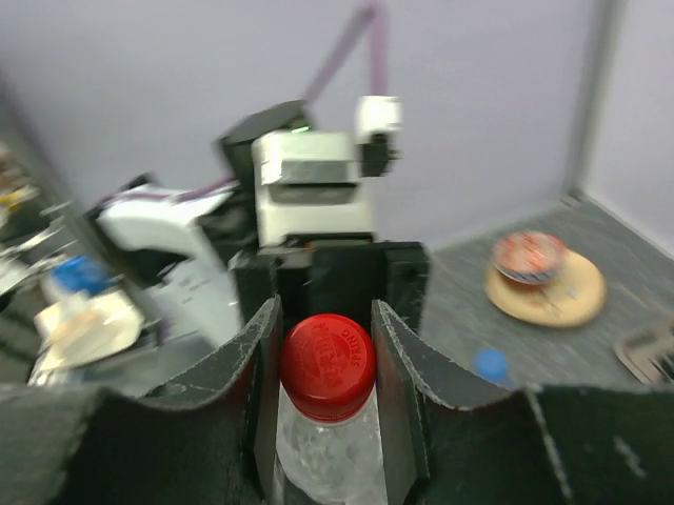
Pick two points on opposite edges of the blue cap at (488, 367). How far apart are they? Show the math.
Actual size ≈ 3.3 cm
Endpoints: (475, 367), (507, 367)
Size in the image = 507 - 475 = 32 px
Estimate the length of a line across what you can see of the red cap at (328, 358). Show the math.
Actual size ≈ 3.3 cm
Endpoints: (328, 314), (328, 421)
Size in the image = 421 - 314 = 107 px
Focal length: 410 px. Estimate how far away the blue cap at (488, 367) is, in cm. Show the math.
Distance from the camera = focal length * actual size / size in the image = 410 * 3.3 / 32 = 42.3 cm
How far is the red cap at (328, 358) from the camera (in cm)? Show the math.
Distance from the camera = focal length * actual size / size in the image = 410 * 3.3 / 107 = 12.6 cm
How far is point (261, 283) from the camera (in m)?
0.201
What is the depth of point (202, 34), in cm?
61.5
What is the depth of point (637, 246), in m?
0.800
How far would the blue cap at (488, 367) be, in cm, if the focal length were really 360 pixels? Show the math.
Distance from the camera = focal length * actual size / size in the image = 360 * 3.3 / 32 = 37.1 cm
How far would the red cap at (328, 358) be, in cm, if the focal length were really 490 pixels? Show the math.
Distance from the camera = focal length * actual size / size in the image = 490 * 3.3 / 107 = 15.1 cm
